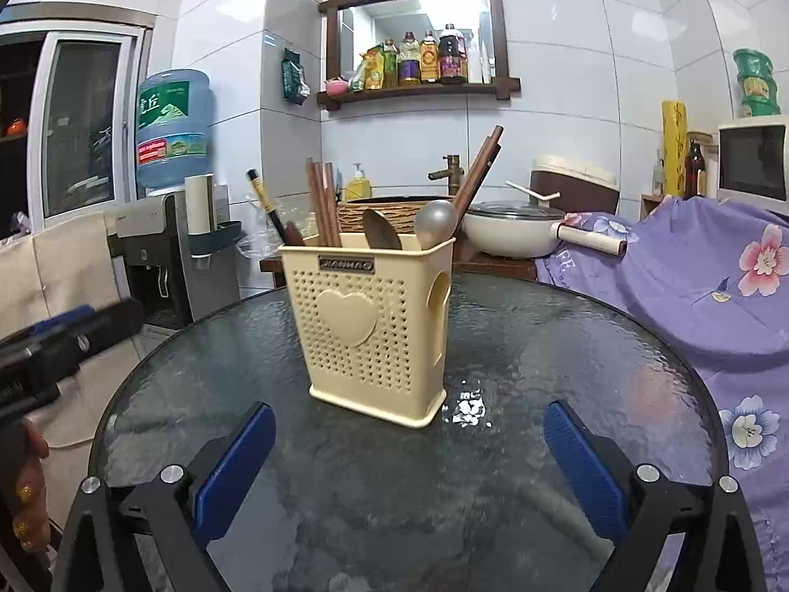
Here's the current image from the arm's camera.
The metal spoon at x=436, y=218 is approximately 4 centimetres in width.
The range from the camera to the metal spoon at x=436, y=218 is 26 centimetres.
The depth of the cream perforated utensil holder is 26 centimetres.
